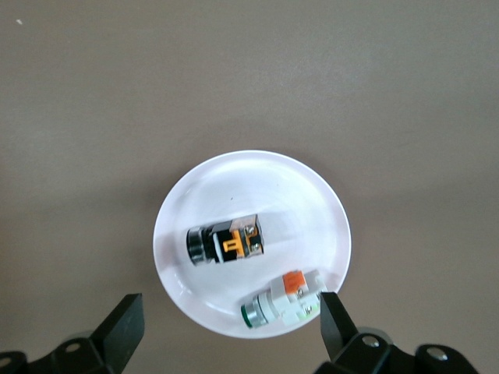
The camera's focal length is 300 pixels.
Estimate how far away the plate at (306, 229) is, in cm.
28.9
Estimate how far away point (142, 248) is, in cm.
30.3
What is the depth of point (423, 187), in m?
0.287
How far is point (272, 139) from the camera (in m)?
0.282
